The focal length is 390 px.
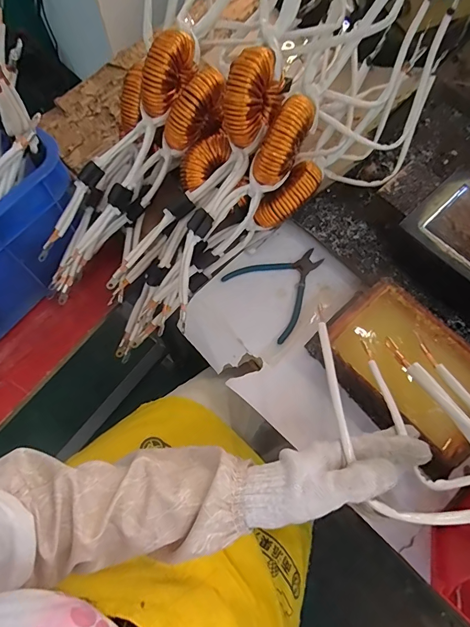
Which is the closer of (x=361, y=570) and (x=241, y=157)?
(x=241, y=157)

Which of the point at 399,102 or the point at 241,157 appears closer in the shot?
the point at 241,157

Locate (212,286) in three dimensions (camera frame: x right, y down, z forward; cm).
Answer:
(-3.3, -4.0, 57.8)

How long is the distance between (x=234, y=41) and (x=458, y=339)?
509 millimetres

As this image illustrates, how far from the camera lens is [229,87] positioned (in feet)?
1.520

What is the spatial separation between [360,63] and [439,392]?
469 mm

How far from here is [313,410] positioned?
0.499 m

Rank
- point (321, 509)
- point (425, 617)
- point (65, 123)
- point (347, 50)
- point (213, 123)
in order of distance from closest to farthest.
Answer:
point (321, 509) → point (347, 50) → point (213, 123) → point (65, 123) → point (425, 617)

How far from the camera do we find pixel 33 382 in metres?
0.607

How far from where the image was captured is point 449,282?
0.556m

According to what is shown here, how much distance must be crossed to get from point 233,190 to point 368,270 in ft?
0.753

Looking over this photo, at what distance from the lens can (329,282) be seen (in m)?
0.580

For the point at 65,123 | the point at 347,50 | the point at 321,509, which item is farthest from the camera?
the point at 65,123

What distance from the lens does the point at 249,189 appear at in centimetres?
51.5

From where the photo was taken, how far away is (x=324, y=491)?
31.7cm

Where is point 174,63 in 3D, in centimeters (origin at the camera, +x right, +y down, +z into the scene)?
(-7.9, -32.5, 51.2)

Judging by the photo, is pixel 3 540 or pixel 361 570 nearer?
pixel 3 540

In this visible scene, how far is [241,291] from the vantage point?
580 millimetres

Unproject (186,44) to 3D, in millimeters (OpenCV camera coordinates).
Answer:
(-64, -357, 522)

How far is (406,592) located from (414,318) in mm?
1023

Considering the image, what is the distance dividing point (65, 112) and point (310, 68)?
0.475 metres

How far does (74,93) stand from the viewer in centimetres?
73.7

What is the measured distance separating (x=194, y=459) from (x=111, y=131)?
613 mm
